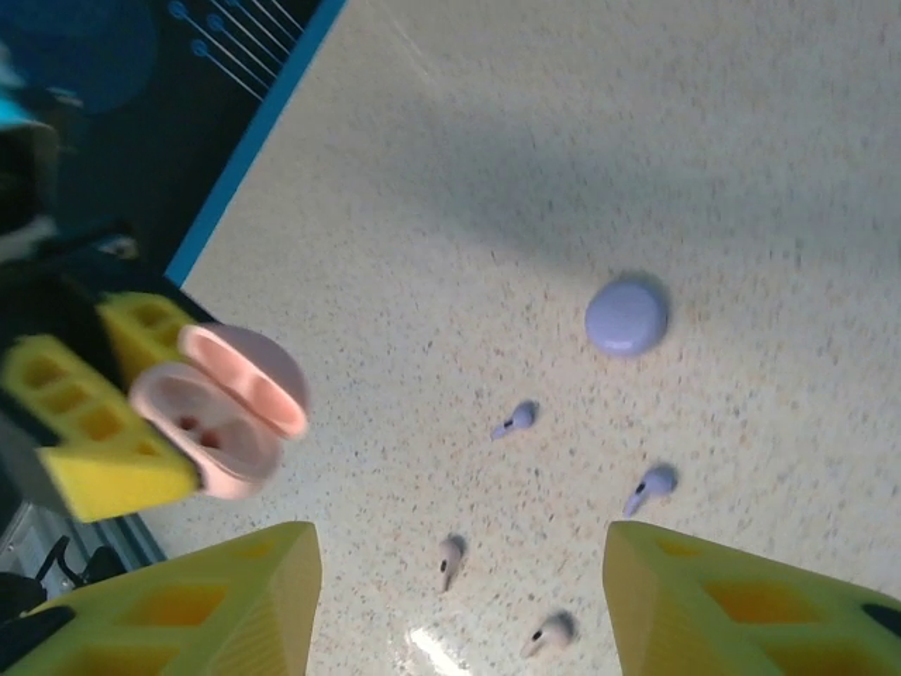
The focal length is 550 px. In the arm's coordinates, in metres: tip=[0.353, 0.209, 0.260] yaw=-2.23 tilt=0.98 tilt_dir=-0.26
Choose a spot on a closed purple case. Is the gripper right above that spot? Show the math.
Closed purple case: at (627, 313)
Where the gripper would land: (699, 572)
Offset right in the image ≈ -0.013 m
Offset up in the image ≈ 0.147 m
Image right, in the arm's axes = (cos(yaw), sin(yaw)) = (cos(-2.23), sin(-2.23)) = (-0.612, -0.790)
Image up, in the arm's axes = (-sin(yaw), cos(yaw)) = (0.790, -0.612)
Move = offset right × image right + offset up × image up = -0.013 × (-0.612, -0.790) + 0.147 × (0.790, -0.612) = (0.124, -0.080) m
Target = tip + move = (0.353, 0.209) + (0.124, -0.080) = (0.477, 0.129) m
Distance to move = √(0.124² + (-0.080)²) = 0.148 m
Lined up (within 0.02 m)? 0.148 ≥ 0.02, so no
